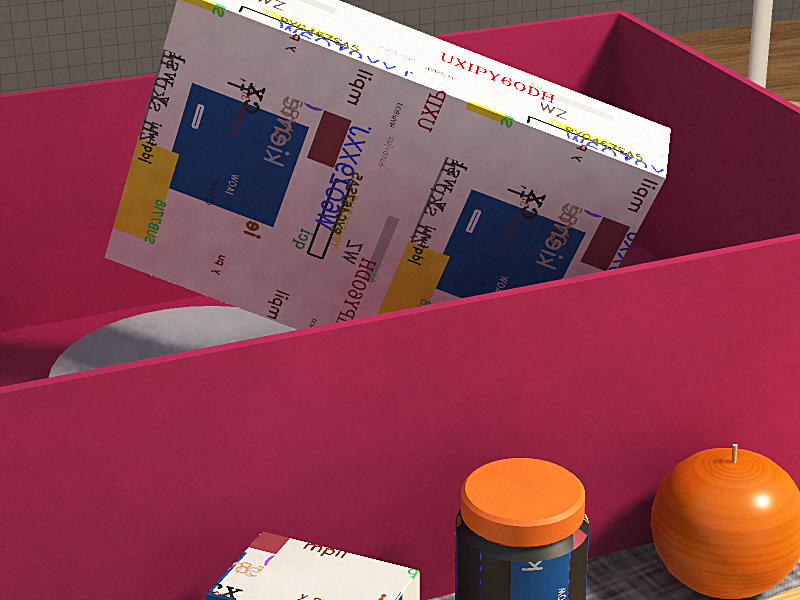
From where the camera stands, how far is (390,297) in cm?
103.5

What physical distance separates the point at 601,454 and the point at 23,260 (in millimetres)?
456

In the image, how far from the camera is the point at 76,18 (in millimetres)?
3919

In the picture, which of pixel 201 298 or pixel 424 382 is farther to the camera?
pixel 201 298

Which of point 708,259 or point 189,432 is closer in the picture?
point 189,432

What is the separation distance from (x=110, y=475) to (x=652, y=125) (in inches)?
14.84

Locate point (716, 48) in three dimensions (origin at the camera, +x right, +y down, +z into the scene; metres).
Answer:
(0.799, -0.635, 4.368)

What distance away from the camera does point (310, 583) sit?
791mm

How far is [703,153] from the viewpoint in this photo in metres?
1.20

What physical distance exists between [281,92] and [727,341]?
0.915 ft

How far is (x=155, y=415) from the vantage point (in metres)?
0.80

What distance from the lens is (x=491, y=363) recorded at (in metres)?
0.86

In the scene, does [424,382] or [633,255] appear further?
[633,255]

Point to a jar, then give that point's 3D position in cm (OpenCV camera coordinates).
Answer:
(521, 533), at (5.6, 10.8, 80.1)

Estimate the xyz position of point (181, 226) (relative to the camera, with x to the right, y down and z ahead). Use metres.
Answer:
(-0.130, -0.044, 1.030)

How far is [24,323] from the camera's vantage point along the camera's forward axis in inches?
46.92

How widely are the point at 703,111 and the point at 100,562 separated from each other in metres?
0.56

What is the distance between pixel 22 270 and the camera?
117.5 centimetres
